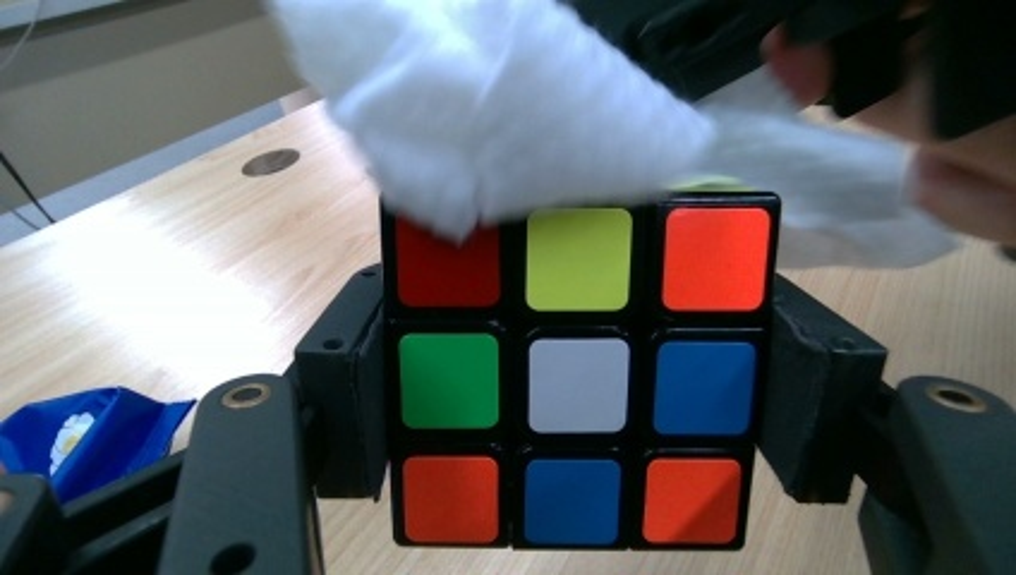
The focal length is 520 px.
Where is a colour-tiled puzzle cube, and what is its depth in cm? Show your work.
Location: (578, 379)
Edge pixels: (386, 370), (763, 370)
Apparent span = 763 - 386 = 377 px
Physical span ≈ 5.9 cm
Depth = focal length × physical span / apparent span = 520 × 5.9 / 377 = 8.1 cm
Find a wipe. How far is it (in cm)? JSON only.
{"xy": [516, 101], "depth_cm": 8.2}
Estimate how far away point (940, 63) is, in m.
0.089
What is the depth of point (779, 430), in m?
0.078
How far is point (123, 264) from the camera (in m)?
0.341
